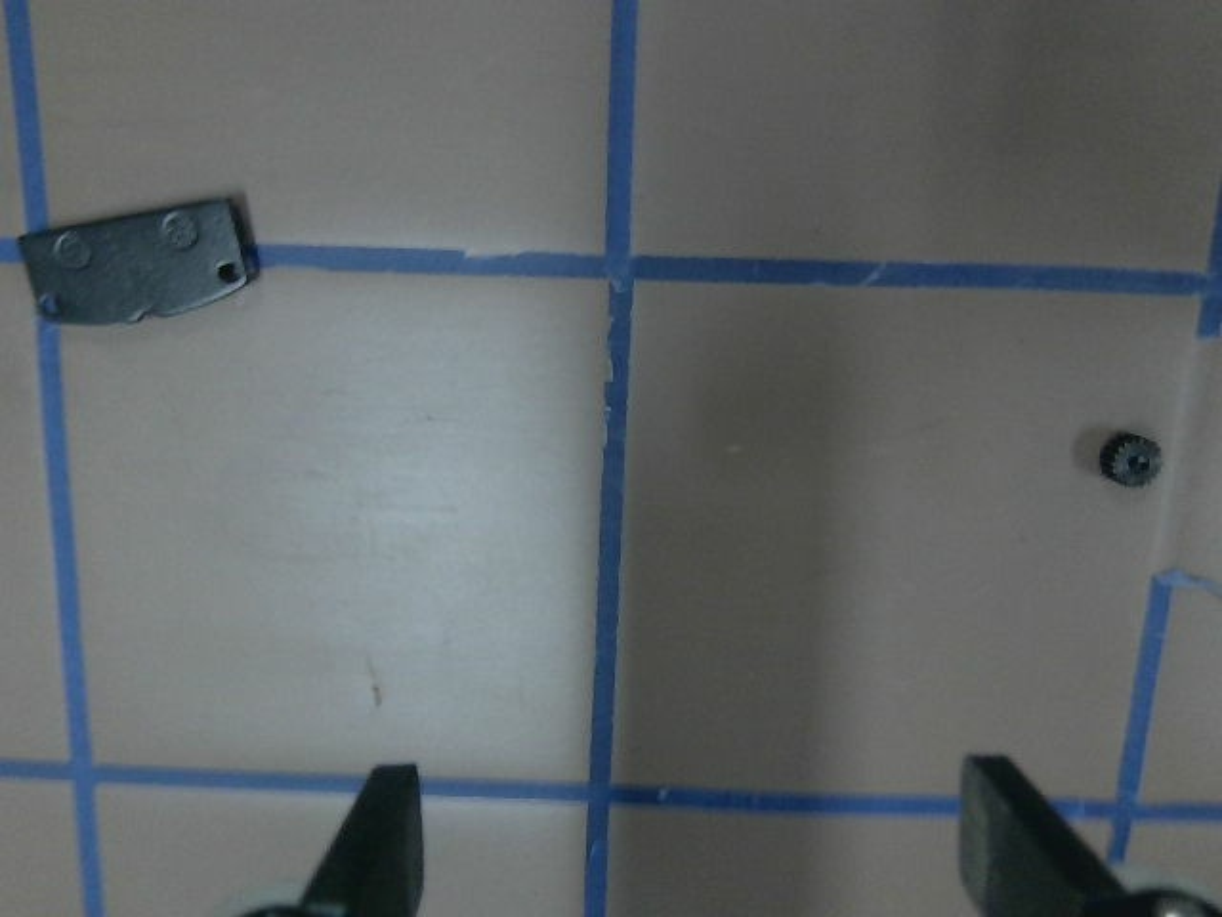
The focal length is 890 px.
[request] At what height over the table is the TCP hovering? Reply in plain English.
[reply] The tool tip's height over the table is 22.7 cm.
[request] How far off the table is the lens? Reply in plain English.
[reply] The lens's height over the table is 37.2 cm.
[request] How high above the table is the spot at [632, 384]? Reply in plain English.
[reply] Relative to the table, the height of the spot at [632, 384] is 0.0 cm.
